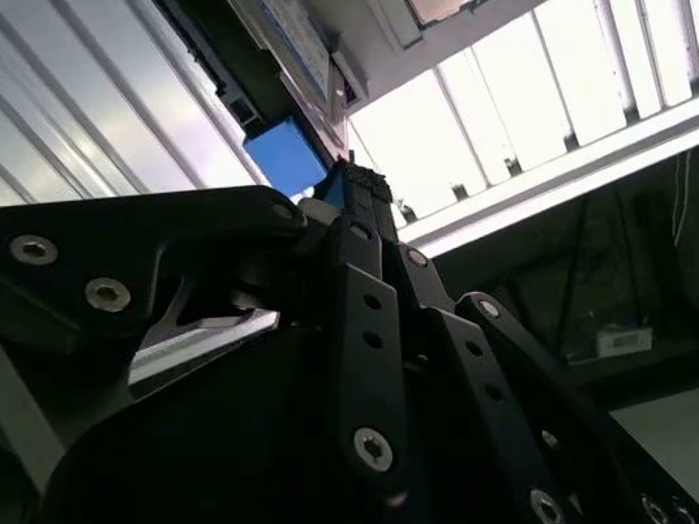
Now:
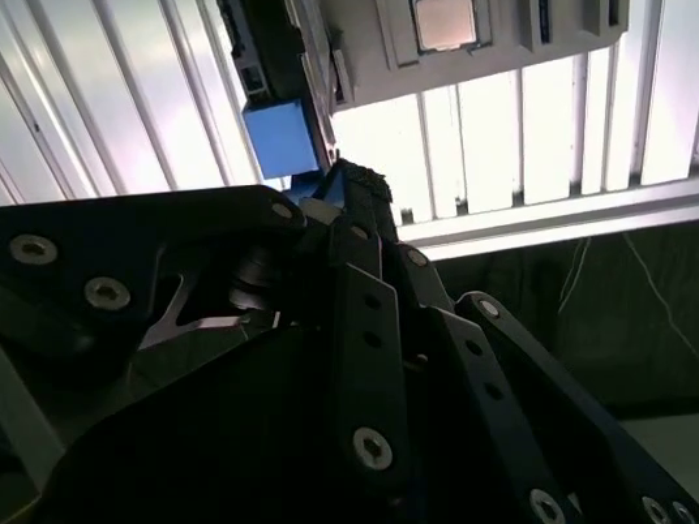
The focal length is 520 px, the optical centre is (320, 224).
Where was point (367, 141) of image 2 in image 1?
[397, 130]
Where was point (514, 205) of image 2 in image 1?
[569, 150]
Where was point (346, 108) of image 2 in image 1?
[361, 106]
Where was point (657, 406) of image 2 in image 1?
out of view
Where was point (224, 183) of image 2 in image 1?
hidden
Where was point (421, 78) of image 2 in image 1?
[431, 52]
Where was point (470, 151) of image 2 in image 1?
[505, 109]
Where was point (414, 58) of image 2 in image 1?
[416, 35]
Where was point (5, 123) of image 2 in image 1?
hidden
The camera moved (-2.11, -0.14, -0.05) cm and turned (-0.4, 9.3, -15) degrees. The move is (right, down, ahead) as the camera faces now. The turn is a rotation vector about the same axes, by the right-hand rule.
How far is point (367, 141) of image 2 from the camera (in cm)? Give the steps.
Match in image 1: (397, 130)
Lens distortion: small
Corrected for the turn = (397, 130) rotated by (0.4, -9.3, 15) degrees = (335, 140)
Shift in x = 335 − 367 = -32 px
Pixels from centre = 335 − 320 = 15 px
Depth = (focal length × move right − pixels from centre × move ahead) / shift = (520 × (-2.11) − 15 × (-0.05)) / (-32) = (-1097.2 − (-0.75)) / (-32) = -1096.45 / (-32) = 34.3 cm
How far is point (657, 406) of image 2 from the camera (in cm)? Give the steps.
Match in image 1: out of view, so can't triangulate
Estimated depth ≈ 168.2 cm
